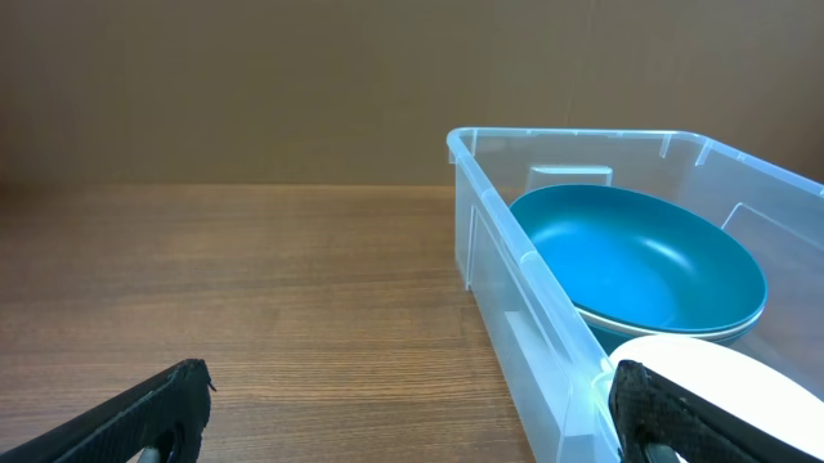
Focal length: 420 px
Along the gripper's forward direction, how far do the fingertips have left to the blue bowl at 657,275 in meters?

~0.262 meters

Should the hand be moved left or right to match up with the blue bowl at 657,275?

Right

